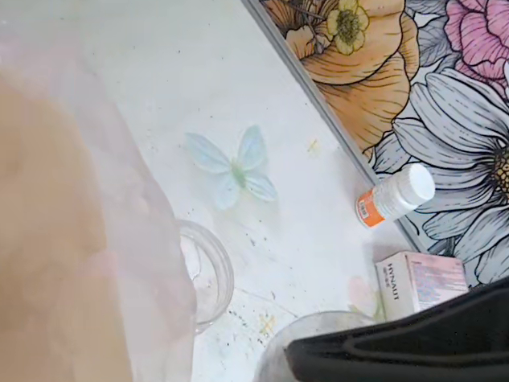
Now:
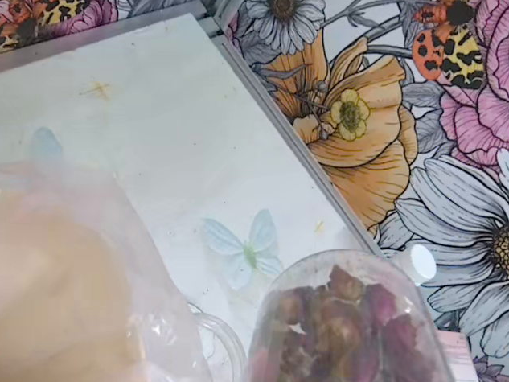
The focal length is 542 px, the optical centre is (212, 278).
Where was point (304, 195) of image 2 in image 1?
[297, 114]
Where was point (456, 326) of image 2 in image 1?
[451, 252]
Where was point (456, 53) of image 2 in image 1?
out of view
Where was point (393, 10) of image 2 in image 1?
out of view
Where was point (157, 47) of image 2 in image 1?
out of view
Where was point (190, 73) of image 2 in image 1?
out of view
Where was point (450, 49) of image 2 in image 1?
out of view
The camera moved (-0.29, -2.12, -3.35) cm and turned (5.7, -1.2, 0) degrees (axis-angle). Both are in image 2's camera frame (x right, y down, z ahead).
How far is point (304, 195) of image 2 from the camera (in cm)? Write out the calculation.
Same point in image 1: (297, 114)
Lens distortion: small, but non-square pixels can throw off triangulation
Depth by eye ~ 70.1 cm
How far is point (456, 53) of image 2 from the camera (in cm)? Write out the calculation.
Same point in image 1: out of view, so can't triangulate
Depth by eye ~ 62.9 cm
